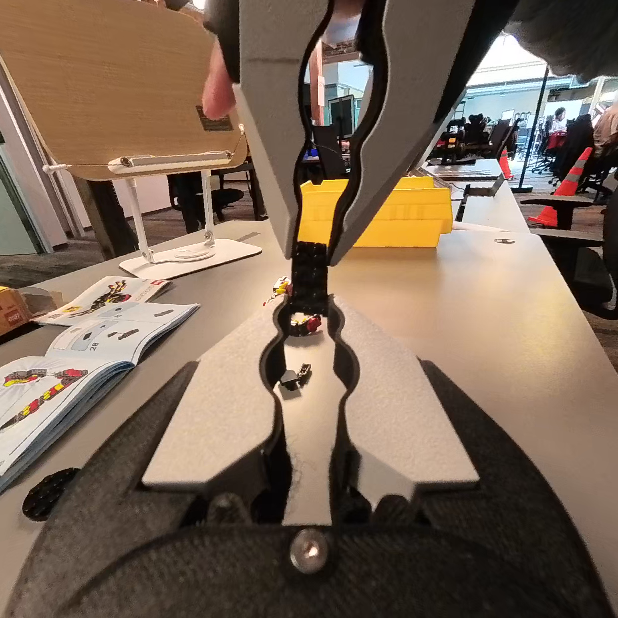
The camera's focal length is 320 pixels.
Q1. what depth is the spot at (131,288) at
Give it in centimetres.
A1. 46.6

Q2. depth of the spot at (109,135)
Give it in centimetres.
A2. 47.3

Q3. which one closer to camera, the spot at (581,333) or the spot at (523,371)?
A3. spot at (523,371)

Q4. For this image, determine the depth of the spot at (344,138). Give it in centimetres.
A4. 304.0

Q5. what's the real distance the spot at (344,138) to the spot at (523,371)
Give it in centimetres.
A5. 318.8

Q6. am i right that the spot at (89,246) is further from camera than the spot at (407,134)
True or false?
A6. true

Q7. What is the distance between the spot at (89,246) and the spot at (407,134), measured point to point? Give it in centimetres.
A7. 453.5

